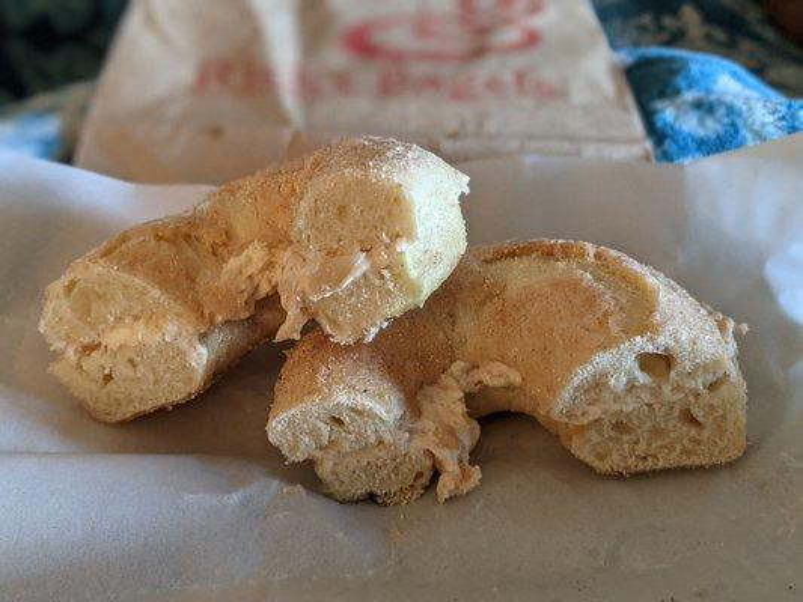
Could you check if the spot at pixel (x=615, y=488) is closer to the camera than 45 cm? Answer: Yes.
The bagel seen at (x=515, y=363) — depth? Answer: 32.6 cm.
If I'm looking through this camera, how far away is the spot at pixel (x=268, y=256)? Answer: 32.9 cm.
